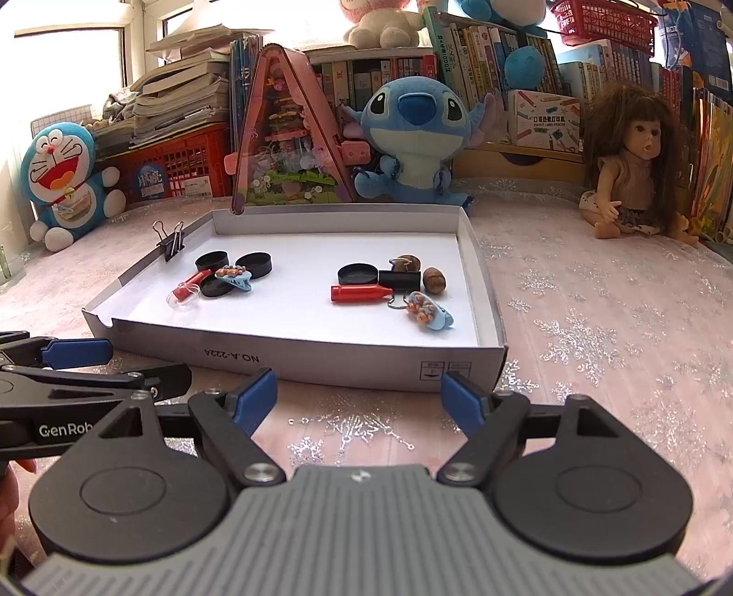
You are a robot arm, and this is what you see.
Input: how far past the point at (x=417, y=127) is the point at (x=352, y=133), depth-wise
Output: Approx. 7 cm.
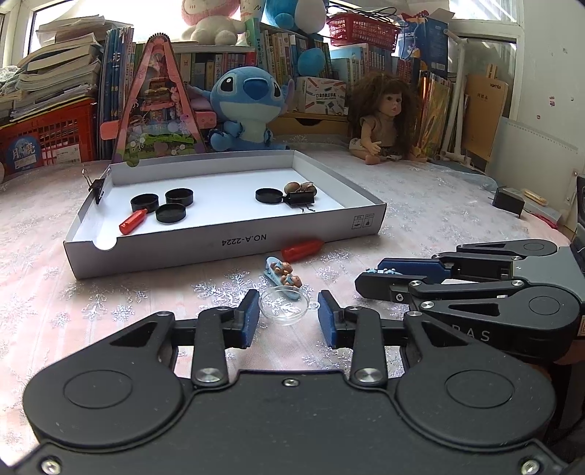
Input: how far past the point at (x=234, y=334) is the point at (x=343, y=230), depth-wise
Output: Approx. 16 cm.
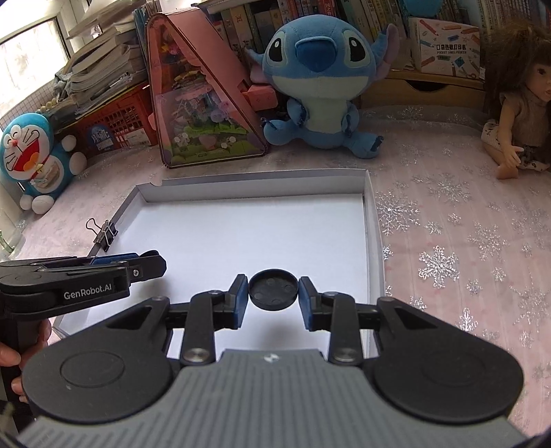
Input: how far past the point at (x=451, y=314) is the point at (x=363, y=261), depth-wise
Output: Approx. 5 cm.
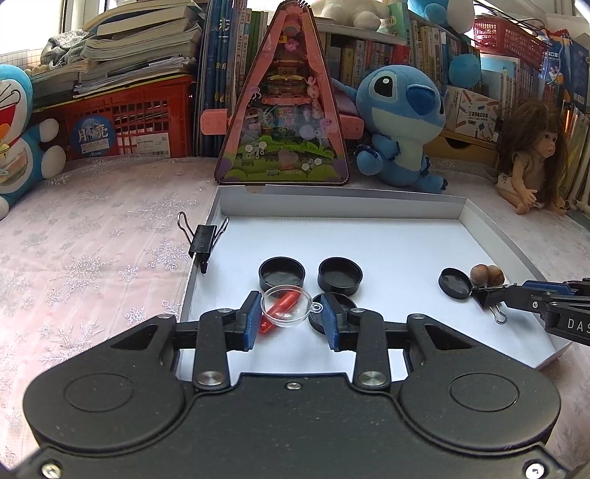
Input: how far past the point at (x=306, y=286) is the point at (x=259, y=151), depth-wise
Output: Approx. 14 cm.
